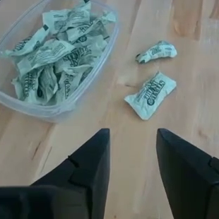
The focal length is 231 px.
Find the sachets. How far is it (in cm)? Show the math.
Location: (150, 94)
Edge pixels: (144, 83), (160, 103)
Apparent size = √((160 - 144)² + (103 - 83)²) = 26 px
Real size ≈ 2.8 cm
Depth = focal length · real size / apparent size = 231 · 2.8 / 26 = 24.9 cm
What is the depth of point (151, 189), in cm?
20.3
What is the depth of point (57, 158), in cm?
21.1
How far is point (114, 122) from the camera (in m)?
0.232
